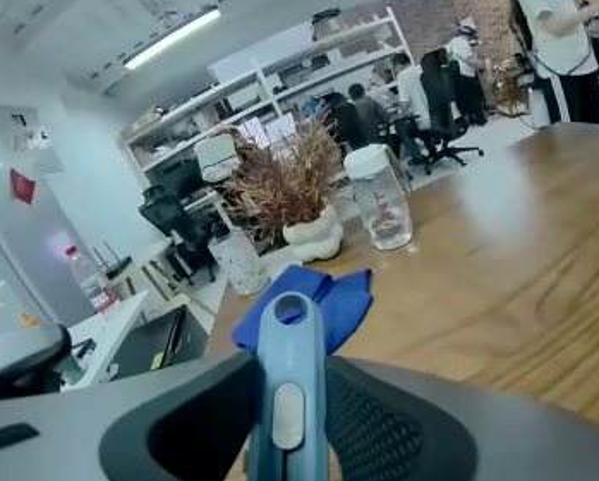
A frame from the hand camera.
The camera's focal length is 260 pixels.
In terms of depth, which comes first from the camera: the blue utility knife at x=280, y=416 or the point at x=148, y=131? The blue utility knife at x=280, y=416.
what is distance of the point at x=369, y=79 to the camera 3.06 metres.
does the camera sit more than 6 metres from the point at x=350, y=76 No.
the depth at the point at x=191, y=249? 2.52 metres.
What's the camera's distance to the point at x=217, y=33? 2.78 metres.
